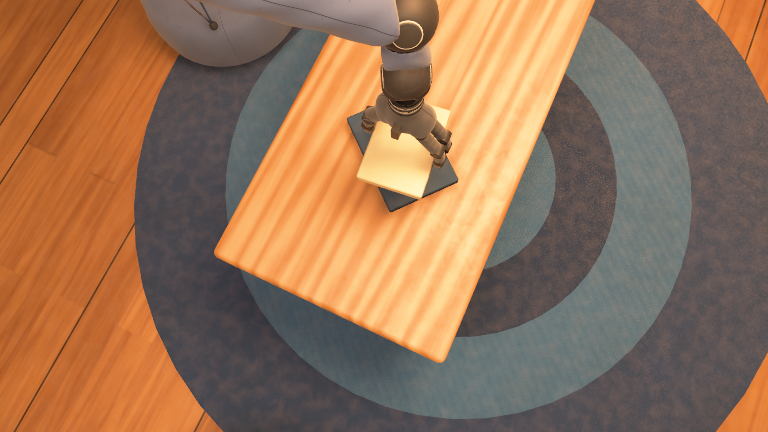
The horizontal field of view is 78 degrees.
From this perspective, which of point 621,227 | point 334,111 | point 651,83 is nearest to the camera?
point 334,111

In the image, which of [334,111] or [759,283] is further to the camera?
[759,283]

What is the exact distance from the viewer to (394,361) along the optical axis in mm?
1468

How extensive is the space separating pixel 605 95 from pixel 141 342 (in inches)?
69.31

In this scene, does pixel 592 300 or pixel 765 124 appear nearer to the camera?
pixel 592 300

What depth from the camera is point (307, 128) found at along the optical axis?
1178mm

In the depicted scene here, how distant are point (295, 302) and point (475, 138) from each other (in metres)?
0.784

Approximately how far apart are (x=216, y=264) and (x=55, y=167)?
0.702m

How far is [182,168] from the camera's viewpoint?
1645 mm

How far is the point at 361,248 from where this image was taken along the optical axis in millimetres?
1105

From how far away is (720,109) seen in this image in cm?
160.9

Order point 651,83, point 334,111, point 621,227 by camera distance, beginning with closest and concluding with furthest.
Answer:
point 334,111 → point 621,227 → point 651,83

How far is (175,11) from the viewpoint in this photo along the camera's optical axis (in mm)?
1561

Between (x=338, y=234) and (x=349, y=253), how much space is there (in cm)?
5.3

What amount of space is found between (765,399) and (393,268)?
4.059 ft

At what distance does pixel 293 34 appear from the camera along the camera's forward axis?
1.743m

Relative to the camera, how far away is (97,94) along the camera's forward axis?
1.728m

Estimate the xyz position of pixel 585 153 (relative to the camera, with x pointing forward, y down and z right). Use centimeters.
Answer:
(158.8, -21.1, 67.9)

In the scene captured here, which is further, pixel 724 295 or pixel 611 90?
pixel 611 90

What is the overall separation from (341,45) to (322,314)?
815 mm

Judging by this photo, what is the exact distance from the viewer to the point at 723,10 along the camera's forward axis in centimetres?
169.6

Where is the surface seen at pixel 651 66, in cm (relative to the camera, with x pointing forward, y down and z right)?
(165.4, -52.5, 93.9)

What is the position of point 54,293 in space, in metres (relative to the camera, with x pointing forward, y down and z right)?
(1.571, 0.258, -1.098)
